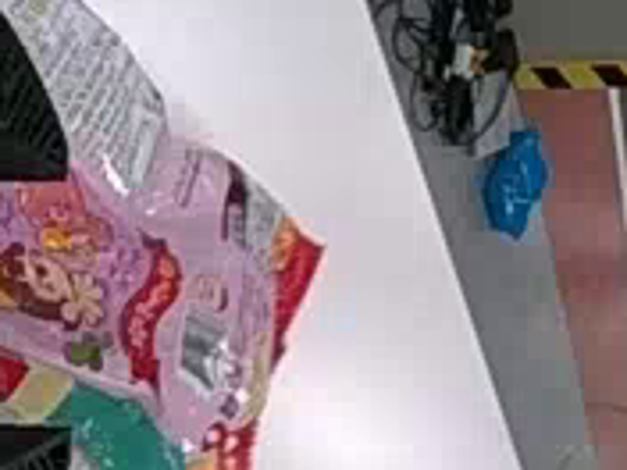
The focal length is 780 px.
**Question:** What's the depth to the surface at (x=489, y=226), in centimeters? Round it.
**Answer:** about 246 cm

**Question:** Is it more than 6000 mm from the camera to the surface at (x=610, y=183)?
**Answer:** no

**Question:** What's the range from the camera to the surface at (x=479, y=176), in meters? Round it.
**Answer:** about 2.35 m

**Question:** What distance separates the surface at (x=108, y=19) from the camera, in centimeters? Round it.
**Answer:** about 36 cm

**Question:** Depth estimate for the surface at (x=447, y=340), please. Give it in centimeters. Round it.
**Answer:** about 69 cm

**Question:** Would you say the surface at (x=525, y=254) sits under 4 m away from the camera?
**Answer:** yes

